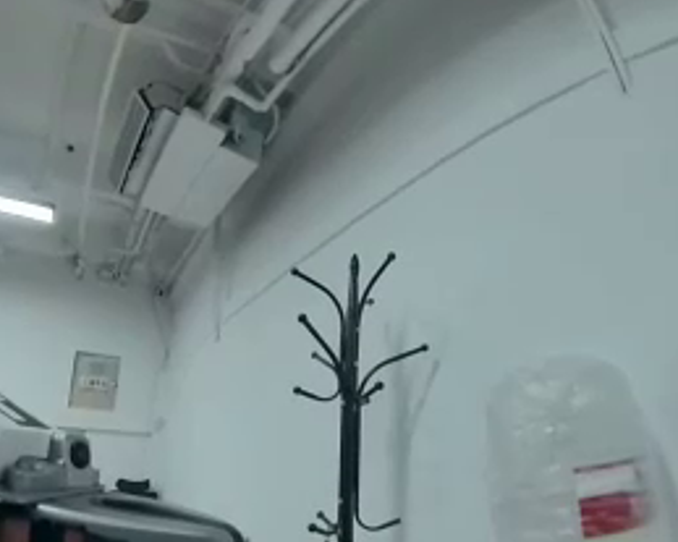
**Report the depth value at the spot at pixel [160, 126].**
About 2.37 metres from the camera.

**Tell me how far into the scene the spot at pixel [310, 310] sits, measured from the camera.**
The spot at pixel [310, 310] sits about 1.78 metres away.

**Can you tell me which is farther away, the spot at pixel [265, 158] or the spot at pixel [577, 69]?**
That would be the spot at pixel [265, 158].

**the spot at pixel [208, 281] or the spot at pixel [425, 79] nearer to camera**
It looks like the spot at pixel [425, 79] is nearer.

